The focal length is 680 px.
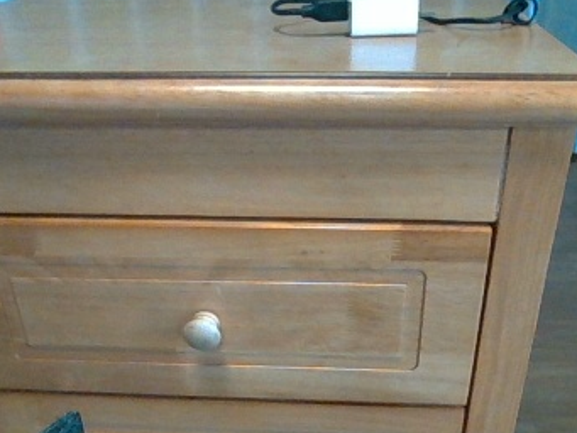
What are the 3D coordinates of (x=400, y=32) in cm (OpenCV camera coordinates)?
(7.7, -12.5, 47.4)

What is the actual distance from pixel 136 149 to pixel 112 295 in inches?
4.32

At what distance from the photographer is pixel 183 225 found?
0.429 meters

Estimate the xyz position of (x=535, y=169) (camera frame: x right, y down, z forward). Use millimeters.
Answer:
(144, -27, 395)

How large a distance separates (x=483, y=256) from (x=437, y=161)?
72mm

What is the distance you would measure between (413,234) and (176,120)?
0.158m

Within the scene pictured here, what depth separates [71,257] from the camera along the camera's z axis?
0.447 m

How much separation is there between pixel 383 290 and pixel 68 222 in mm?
208

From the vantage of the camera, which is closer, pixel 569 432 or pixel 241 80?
pixel 241 80

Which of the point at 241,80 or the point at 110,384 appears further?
the point at 110,384

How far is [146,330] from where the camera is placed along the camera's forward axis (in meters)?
0.469

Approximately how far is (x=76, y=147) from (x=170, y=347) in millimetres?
155

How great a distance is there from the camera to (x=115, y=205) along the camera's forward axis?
429 millimetres

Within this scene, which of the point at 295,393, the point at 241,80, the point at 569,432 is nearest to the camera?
the point at 241,80

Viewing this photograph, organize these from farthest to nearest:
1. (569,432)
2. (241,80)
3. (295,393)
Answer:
(569,432)
(295,393)
(241,80)

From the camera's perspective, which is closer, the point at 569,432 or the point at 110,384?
the point at 110,384

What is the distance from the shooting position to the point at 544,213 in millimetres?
408

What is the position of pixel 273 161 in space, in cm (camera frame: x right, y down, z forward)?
(-0.9, -3.2, 40.5)

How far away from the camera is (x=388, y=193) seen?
1.345 ft

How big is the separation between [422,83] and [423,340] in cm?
17.7

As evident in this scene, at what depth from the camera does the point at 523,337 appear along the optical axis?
0.451 metres

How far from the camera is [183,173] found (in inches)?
16.27

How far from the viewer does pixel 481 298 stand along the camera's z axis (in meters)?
0.436
